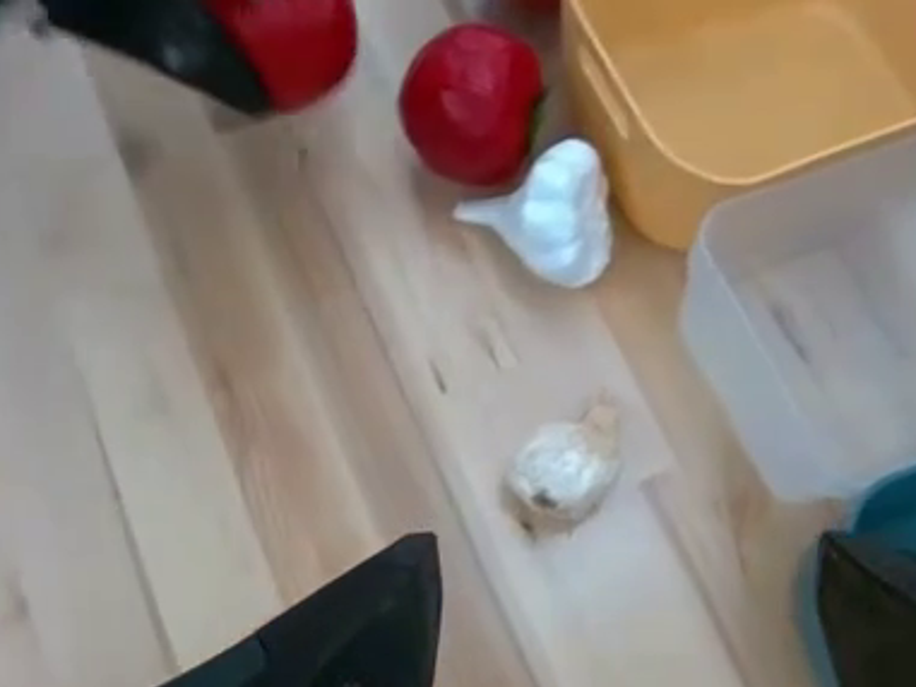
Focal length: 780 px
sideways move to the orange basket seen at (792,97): 11.1 cm to the right
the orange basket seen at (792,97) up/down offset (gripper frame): 7.9 cm up
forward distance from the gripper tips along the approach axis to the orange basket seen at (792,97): 35.6 cm
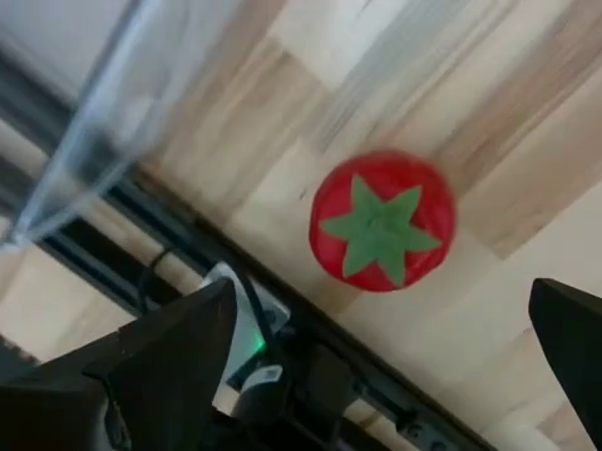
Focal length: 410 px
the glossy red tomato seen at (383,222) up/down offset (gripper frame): 0.2 cm up
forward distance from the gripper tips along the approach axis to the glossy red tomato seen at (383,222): 5.9 cm
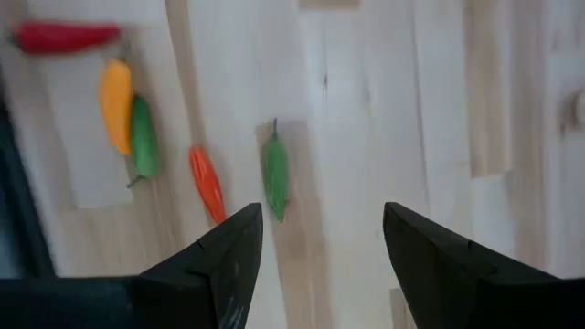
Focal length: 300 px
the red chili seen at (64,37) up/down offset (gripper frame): 6.7 cm up
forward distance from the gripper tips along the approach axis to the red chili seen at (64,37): 8.6 cm
